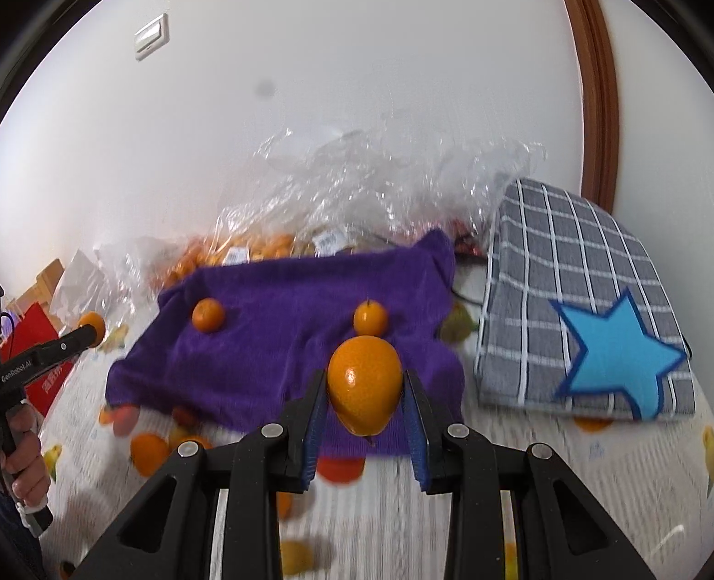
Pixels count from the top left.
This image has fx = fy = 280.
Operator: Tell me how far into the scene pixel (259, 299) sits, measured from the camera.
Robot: 34.4cm.
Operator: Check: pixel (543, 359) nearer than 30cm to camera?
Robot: Yep.
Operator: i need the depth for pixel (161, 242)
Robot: 41.8cm.
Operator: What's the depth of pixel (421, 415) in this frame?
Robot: 8.0cm.
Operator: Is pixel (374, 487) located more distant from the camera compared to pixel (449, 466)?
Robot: Yep.
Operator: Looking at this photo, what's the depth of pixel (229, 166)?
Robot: 44.2cm.
